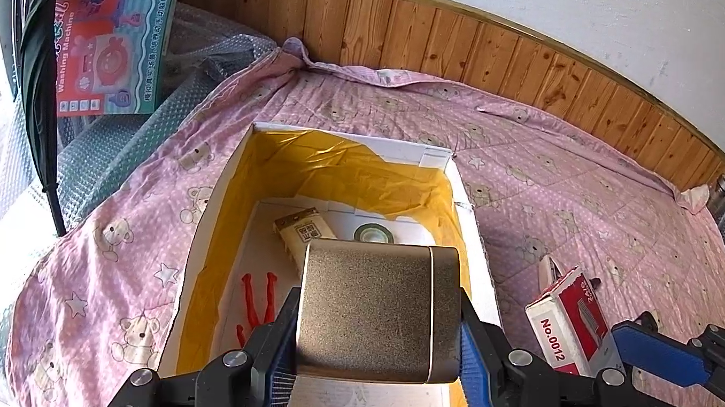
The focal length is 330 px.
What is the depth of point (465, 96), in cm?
69.0
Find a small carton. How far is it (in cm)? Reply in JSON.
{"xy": [568, 323], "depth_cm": 9.9}
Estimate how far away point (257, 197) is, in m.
0.391
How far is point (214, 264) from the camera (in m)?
0.264
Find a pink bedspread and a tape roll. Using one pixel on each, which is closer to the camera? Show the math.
Pink bedspread: at (547, 188), depth ≈ 54.2 cm
Tape roll: at (369, 232), depth ≈ 40.2 cm
Comparison: 40.2 < 54.2
Closer to the camera: tape roll
